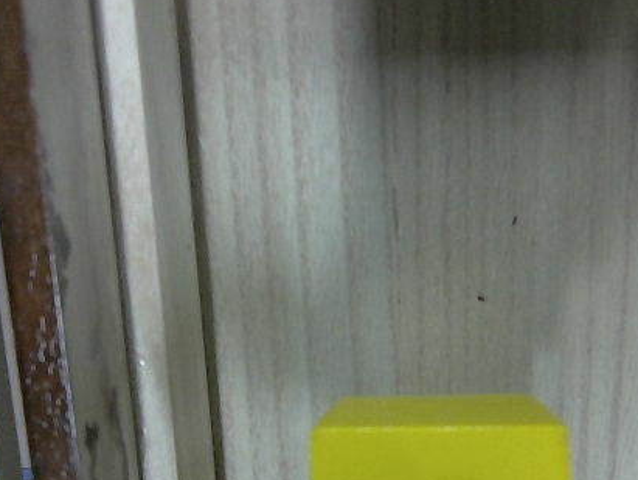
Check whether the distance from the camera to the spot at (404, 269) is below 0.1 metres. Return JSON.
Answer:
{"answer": false}
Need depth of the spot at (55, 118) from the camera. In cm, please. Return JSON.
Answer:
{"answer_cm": 13.8}
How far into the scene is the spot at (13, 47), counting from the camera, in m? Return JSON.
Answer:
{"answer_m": 0.131}
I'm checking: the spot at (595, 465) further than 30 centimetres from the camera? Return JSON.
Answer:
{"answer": false}
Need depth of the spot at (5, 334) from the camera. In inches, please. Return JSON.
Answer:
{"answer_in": 7.2}
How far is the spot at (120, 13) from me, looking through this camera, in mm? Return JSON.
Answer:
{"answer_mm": 160}
